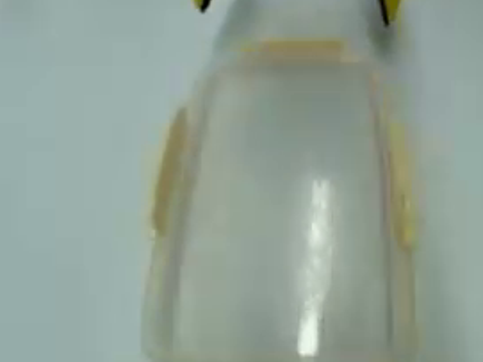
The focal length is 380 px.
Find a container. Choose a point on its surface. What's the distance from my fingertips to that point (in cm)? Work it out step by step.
Where the fingertips would meet: pixel (285, 355), depth ≈ 12.4 cm
Container: pixel (280, 284), depth ≈ 15.6 cm
Ahead = object depth − fingertip depth = 15.6 − 12.4 = 3.2 cm
Right of the fingertips ≈ -0.3 cm
Down from the fingertips ≈ -1.9 cm
Total distance = √(ahead² + right² + down²) = √(3.2² + (-0.3)² + (-1.9)²) = 3.7 cm
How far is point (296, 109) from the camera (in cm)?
19.7
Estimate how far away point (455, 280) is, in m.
0.15
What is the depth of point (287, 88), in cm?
20.4
